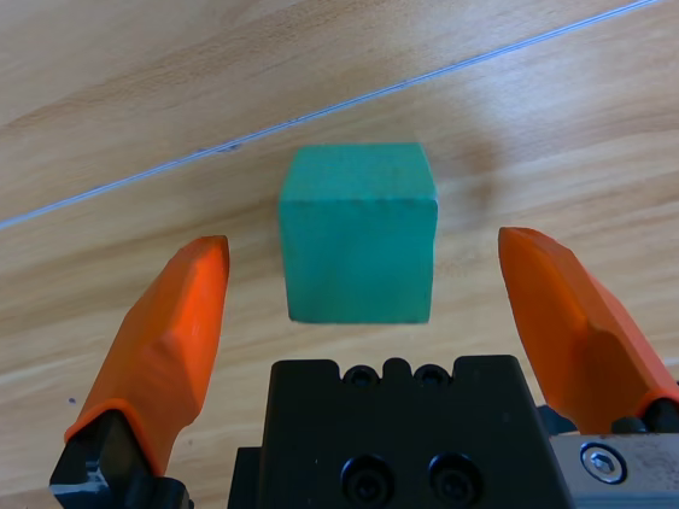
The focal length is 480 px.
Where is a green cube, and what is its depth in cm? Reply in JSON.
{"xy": [358, 204], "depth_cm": 11.7}
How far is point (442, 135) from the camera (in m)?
0.149
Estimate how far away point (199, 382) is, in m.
0.108
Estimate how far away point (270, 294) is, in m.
0.184
